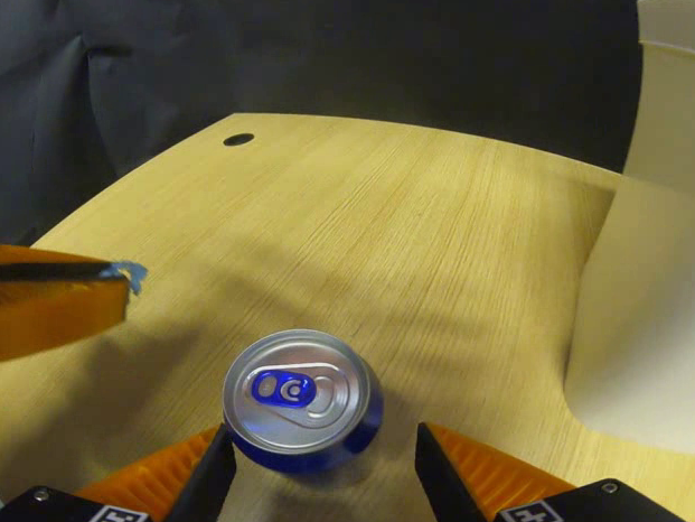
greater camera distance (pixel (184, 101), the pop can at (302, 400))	Pixel (184, 101).
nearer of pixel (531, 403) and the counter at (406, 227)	Pixel (531, 403).
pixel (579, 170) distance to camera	40.1 cm.
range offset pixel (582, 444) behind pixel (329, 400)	4.2 cm.
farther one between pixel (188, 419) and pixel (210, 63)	Pixel (210, 63).
